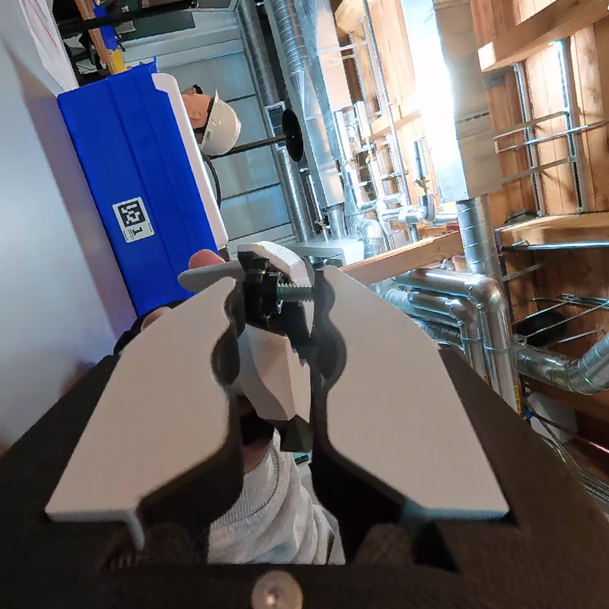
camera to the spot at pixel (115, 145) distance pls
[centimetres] About 42 centimetres.
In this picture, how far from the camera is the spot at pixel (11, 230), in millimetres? About 184 millimetres.
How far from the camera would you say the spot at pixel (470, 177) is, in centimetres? About 281 centimetres.
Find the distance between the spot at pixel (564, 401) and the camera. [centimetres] About 309 centimetres.
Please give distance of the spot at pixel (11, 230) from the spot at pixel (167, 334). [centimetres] About 14 centimetres.
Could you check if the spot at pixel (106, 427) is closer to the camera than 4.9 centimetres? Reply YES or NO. NO.
